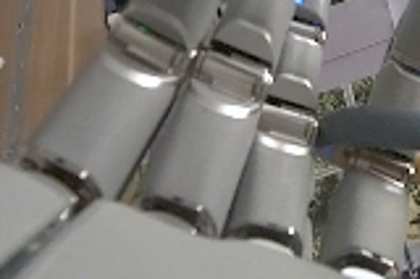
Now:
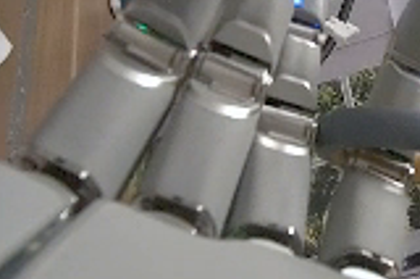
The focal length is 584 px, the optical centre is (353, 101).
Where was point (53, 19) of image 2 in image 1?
[48, 37]
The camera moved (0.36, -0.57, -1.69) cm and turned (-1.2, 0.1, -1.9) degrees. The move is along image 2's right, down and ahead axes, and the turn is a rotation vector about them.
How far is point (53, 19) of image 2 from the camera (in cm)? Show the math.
Same point in image 1: (48, 37)
Lens distortion: small, but non-square pixels can throw off triangulation
Depth by eye ≈ 66.1 cm
